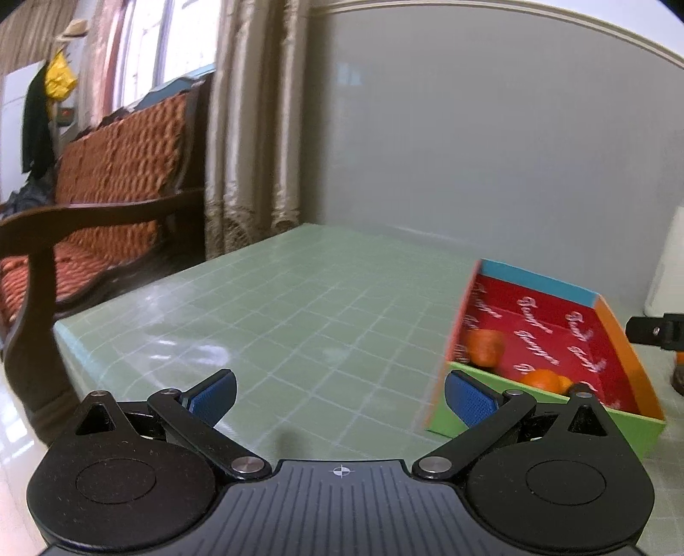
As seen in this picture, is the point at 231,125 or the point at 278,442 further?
the point at 231,125

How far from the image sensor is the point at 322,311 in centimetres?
31.6

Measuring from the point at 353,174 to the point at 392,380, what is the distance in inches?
19.85

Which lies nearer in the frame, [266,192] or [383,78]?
[383,78]

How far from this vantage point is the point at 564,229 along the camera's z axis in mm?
456

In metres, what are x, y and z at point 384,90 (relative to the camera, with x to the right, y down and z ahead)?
(0.082, -0.404, 0.531)

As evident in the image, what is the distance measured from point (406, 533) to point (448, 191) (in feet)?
1.917

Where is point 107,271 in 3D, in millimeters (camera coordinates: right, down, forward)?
(-519, -54, 564)

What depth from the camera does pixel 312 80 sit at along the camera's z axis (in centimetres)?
58.9

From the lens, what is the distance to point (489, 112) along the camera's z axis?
0.454m

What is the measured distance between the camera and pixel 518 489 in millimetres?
48

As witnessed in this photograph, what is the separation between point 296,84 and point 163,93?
1.674 feet

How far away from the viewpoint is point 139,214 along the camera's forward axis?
20.68 inches

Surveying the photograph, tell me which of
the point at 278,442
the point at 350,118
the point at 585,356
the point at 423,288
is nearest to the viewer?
the point at 278,442

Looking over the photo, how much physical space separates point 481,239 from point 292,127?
1.426 ft

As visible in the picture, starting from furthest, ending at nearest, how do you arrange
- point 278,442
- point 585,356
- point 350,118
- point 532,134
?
point 350,118
point 532,134
point 585,356
point 278,442

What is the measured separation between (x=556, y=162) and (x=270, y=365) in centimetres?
54.5

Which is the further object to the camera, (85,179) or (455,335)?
(85,179)

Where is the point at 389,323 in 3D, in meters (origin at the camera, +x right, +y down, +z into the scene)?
(0.045, 0.027, 0.305)

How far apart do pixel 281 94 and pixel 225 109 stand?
118 millimetres

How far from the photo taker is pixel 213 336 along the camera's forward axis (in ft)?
0.845

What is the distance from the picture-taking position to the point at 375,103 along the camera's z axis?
0.548 m

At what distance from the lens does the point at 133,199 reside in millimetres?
715
